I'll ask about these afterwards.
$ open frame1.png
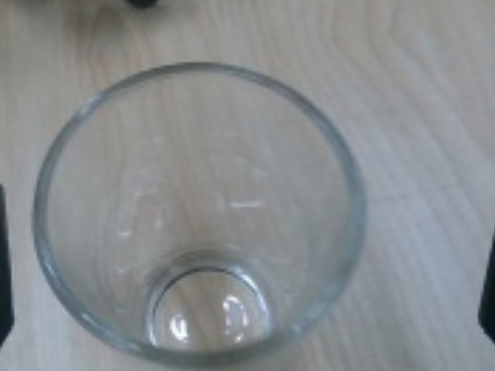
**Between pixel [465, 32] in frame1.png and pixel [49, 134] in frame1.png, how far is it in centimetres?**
approx. 18.2 cm

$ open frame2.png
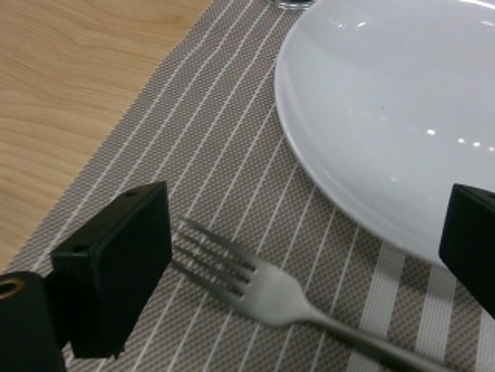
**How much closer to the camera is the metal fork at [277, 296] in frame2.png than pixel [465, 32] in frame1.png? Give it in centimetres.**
13.5 cm

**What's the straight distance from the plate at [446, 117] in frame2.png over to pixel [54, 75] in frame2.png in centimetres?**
approx. 23.1 cm

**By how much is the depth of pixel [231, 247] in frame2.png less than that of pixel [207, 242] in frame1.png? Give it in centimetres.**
5.6 cm

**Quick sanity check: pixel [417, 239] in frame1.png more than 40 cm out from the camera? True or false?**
false

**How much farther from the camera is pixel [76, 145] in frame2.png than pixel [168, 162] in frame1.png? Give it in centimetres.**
3.1 cm

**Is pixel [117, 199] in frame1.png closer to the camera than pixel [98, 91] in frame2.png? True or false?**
true

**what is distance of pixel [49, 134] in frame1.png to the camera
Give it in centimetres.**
approx. 24.6 cm

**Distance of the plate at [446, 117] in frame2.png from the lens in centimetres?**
approx. 17.4 cm

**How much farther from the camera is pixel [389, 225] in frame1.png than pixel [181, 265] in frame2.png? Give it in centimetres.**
8.3 cm

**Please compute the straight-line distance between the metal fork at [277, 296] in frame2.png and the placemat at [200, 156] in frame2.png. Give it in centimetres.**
approx. 8.2 cm

